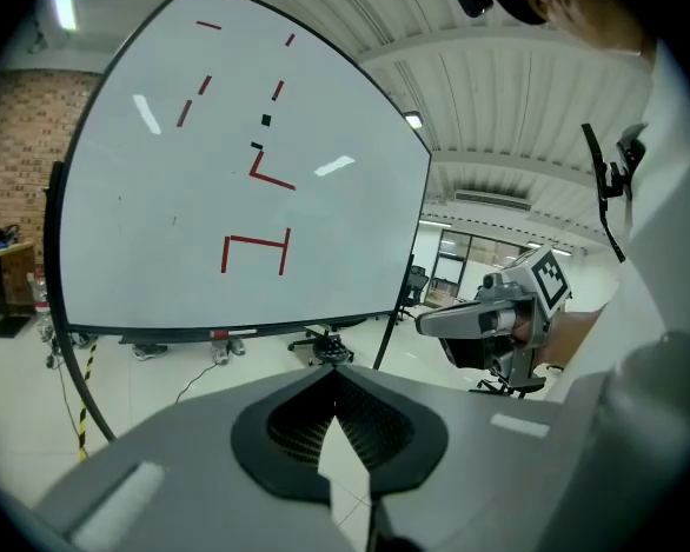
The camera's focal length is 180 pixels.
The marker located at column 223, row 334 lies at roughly 35.1cm from the camera.
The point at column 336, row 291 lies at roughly 60.0cm from the camera.
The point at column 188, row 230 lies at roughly 27.4cm from the camera.
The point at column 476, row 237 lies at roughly 462.6cm from the camera.
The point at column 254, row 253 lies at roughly 38.3cm from the camera.
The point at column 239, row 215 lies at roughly 33.8cm from the camera.
